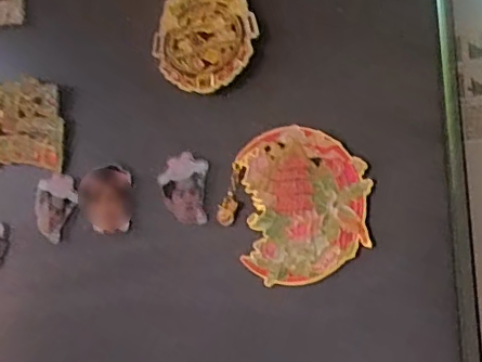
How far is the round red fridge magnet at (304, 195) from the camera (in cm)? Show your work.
Opposite edges: (295, 124), (295, 286)
Actual size ≈ 8.0 cm
Size in pixels = 286 - 124 = 162 px
Focal length ≈ 600 px
Depth = focal length · actual size / size in pixels = 600 · 8.0 / 162 = 29.6 cm
